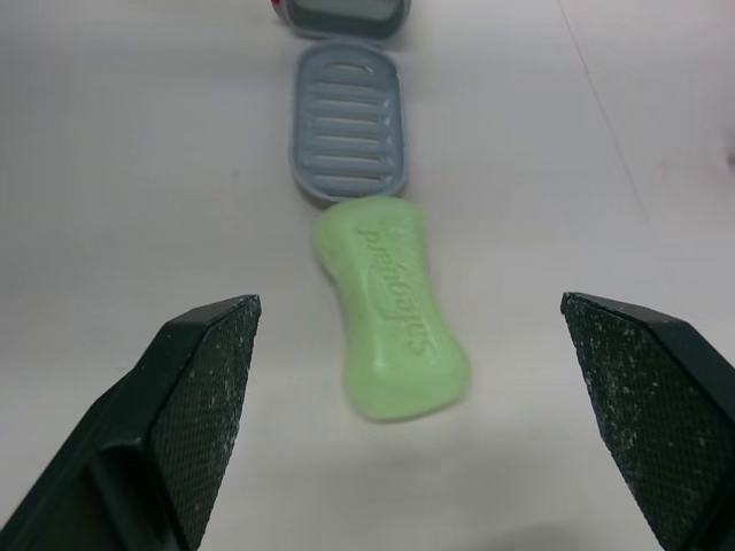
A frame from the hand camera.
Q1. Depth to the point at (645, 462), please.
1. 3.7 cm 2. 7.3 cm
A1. 2.

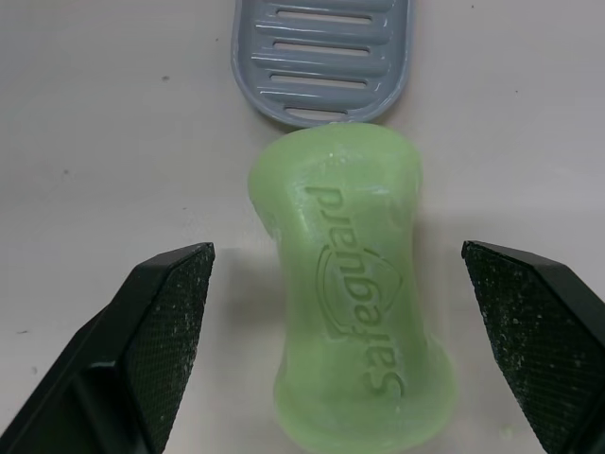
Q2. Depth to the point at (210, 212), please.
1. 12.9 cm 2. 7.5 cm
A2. 1.

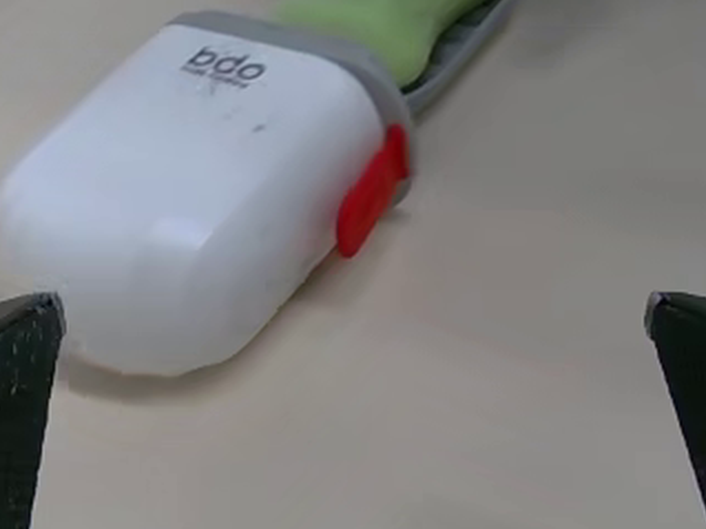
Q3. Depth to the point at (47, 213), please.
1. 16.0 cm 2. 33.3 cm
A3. 1.

